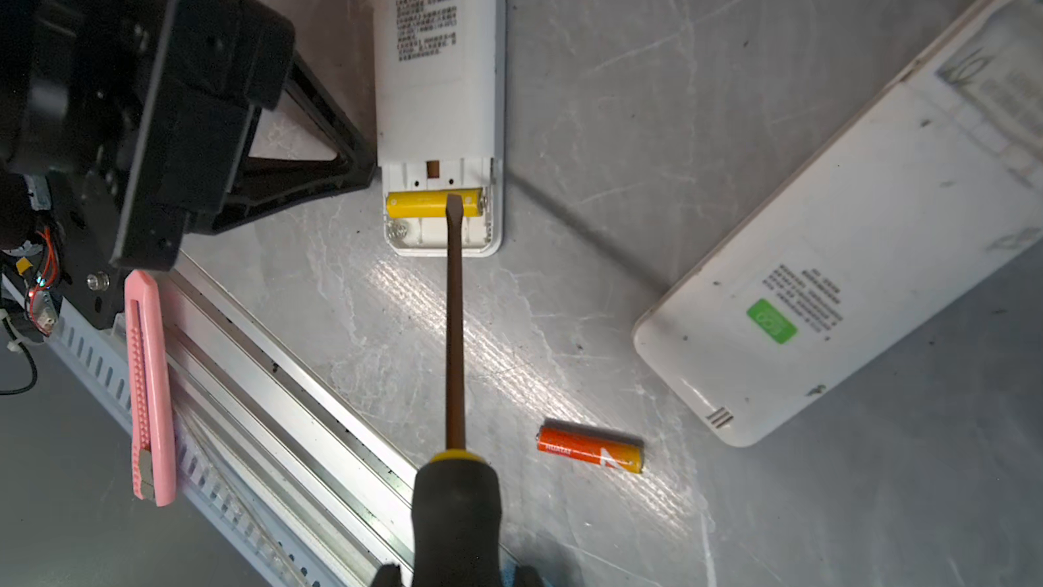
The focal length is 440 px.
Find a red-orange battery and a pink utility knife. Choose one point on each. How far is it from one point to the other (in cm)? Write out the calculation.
Red-orange battery: pixel (588, 448), depth ≈ 18.4 cm
Pink utility knife: pixel (144, 324), depth ≈ 26.4 cm
Offset across the image ≈ 24.5 cm
Depth offset = 26.4 − 18.4 = 8.0 cm
Straight-line distance = √(offset across the image² + depth offset²) = √(24.5² + 8.0²) = 25.8 cm
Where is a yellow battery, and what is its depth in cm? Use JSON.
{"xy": [408, 203], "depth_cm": 19.0}
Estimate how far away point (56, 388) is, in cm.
33.8
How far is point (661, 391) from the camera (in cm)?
17.9
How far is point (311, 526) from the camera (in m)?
0.264
